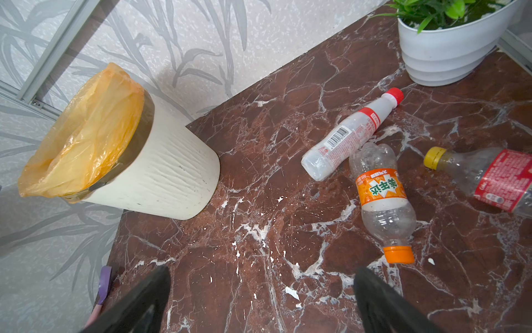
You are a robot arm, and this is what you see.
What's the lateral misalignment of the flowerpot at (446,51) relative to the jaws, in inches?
right 10
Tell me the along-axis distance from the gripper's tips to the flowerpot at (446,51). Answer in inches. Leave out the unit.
9
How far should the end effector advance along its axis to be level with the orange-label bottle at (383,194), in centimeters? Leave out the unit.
15
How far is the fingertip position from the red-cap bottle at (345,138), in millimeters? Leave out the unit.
280
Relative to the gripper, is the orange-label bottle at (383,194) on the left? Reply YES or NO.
NO.
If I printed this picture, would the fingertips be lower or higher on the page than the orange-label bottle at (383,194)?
Lower.
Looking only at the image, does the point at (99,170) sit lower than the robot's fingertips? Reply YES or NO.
NO.
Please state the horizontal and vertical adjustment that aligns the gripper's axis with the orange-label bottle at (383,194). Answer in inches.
right 6, down 2
